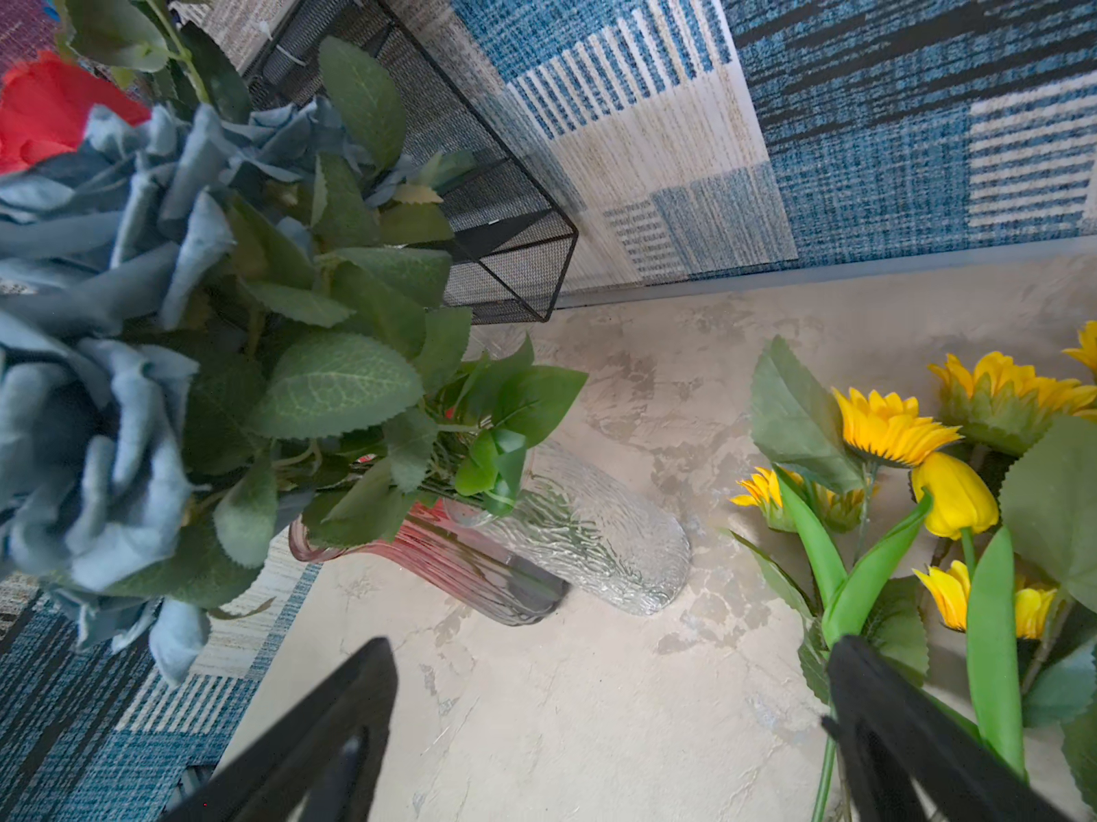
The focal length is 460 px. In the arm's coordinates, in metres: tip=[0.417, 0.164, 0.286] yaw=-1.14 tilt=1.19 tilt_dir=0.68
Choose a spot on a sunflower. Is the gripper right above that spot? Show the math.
Sunflower: at (887, 432)
Spot straight below the gripper: (846, 752)
Gap right in the picture ≈ 0.075 m
Gap up in the picture ≈ 0.140 m
Picture right, in the arm's axes = (cos(yaw), sin(yaw)) = (cos(-1.14), sin(-1.14)) = (0.418, -0.909)
Picture up, in the arm's axes = (-sin(yaw), cos(yaw)) = (0.909, 0.418)
Move = gap right · picture right + gap up · picture up = 0.075 · (0.418, -0.909) + 0.140 · (0.909, 0.418) = (0.159, -0.010) m
New position = tip + move = (0.417, 0.164) + (0.159, -0.010) = (0.576, 0.154) m
Distance to move = √(0.159² + (-0.010)²) = 0.159 m
Lined up (within 0.02 m)? 0.159 ≥ 0.02, so no
